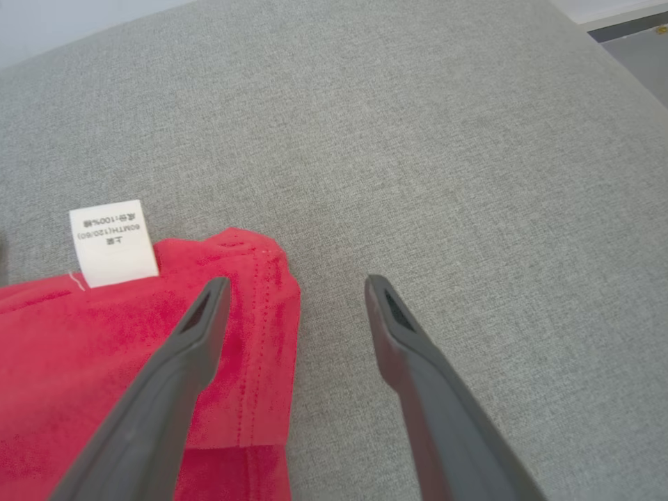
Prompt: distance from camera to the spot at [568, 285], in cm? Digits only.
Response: 16.6

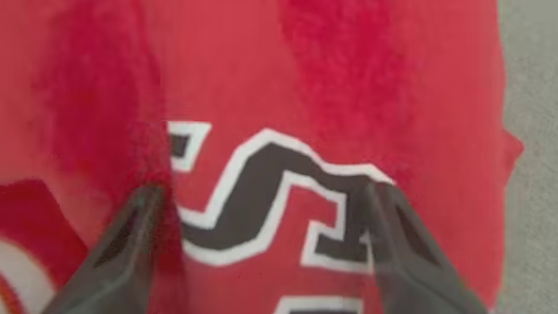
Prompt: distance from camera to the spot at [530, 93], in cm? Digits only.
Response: 25.6

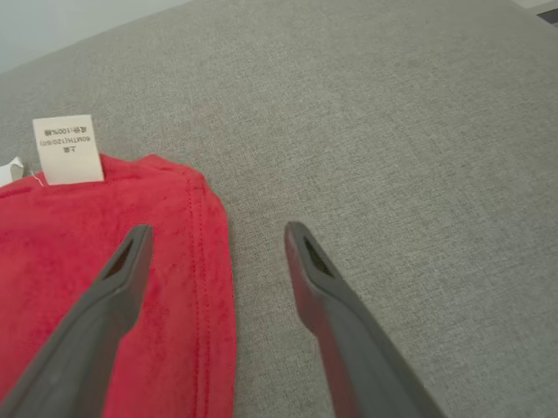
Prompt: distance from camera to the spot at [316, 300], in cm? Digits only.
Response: 8.2

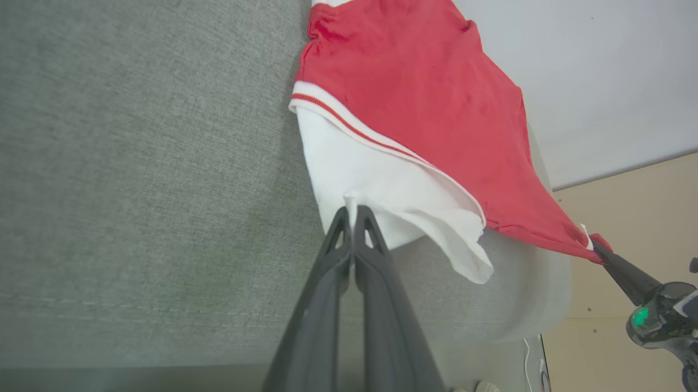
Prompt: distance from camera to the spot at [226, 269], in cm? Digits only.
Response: 12.2

